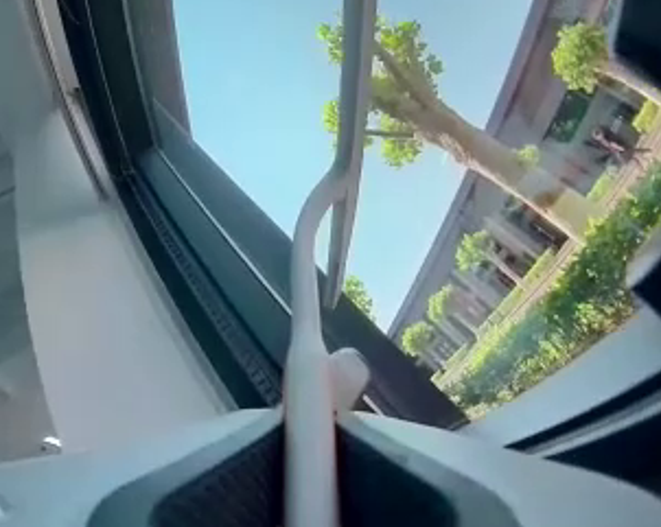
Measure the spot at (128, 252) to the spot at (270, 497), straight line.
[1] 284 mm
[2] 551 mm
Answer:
[2]
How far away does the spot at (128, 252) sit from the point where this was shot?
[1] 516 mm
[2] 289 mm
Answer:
[1]
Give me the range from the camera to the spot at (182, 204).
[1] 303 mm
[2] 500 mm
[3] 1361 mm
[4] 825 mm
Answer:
[2]
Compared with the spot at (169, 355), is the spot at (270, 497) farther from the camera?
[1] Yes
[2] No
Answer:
[2]
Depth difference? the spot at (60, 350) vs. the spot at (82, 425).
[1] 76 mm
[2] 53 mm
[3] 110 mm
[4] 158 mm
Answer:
[2]
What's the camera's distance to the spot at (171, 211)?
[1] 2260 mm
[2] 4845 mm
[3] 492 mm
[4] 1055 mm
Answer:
[3]
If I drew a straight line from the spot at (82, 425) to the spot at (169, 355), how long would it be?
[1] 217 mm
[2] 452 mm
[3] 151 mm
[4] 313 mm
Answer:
[3]
